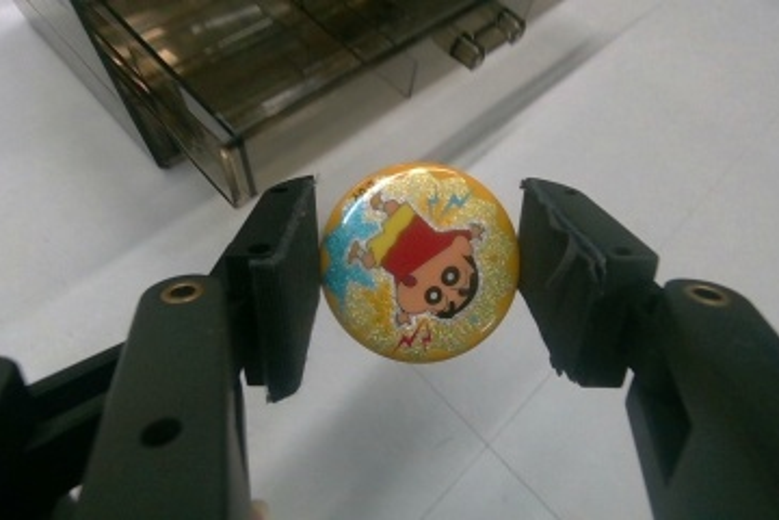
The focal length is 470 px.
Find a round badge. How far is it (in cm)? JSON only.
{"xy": [420, 241], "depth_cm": 10.2}
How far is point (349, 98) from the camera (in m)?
0.150
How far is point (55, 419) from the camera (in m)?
0.065
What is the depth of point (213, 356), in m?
0.063
